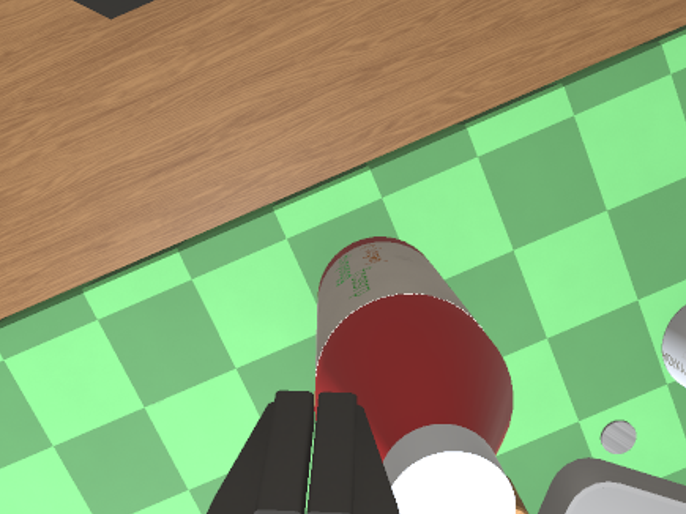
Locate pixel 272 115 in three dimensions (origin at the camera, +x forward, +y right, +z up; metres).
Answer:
(1.202, -0.136, 0.272)

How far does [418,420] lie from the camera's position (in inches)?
6.23

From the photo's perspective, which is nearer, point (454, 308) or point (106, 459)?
point (454, 308)

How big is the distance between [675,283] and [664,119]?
8.5 centimetres

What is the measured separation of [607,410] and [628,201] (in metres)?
0.113

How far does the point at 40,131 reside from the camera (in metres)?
1.195

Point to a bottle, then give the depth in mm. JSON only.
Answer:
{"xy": [420, 388], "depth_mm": 165}

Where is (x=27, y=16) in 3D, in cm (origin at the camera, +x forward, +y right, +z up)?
(115.2, -57.7, 44.0)

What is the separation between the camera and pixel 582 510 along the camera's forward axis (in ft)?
1.127

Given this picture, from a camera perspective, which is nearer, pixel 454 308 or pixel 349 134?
pixel 454 308

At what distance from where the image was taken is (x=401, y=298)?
0.658 feet

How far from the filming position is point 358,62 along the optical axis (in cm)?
118.6

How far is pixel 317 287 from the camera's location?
0.316 meters

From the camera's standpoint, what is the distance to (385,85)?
1.197m

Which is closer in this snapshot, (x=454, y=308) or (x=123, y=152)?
(x=454, y=308)

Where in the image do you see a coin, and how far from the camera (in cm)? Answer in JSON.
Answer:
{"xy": [618, 437], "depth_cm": 33.6}

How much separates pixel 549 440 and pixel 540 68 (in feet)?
3.333

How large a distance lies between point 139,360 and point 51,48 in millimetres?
1047

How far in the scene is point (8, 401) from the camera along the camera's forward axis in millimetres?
323
